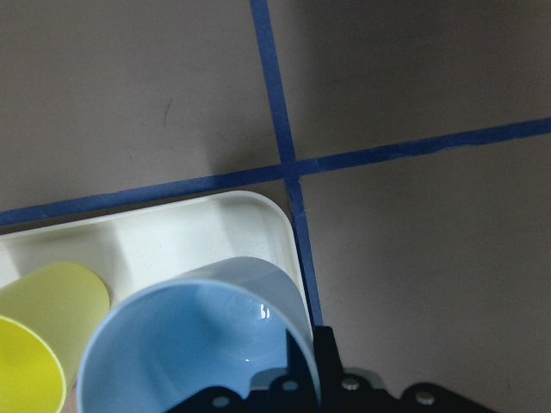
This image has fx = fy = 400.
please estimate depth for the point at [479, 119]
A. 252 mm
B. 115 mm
A

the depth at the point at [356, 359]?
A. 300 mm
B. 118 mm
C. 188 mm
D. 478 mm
A

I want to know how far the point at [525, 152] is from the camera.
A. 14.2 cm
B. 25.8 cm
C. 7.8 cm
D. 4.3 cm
B

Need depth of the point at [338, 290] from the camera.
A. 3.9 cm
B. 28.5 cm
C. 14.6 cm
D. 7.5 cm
B

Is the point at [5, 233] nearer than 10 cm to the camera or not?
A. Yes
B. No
B

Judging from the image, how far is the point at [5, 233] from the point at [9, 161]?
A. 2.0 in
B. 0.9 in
A

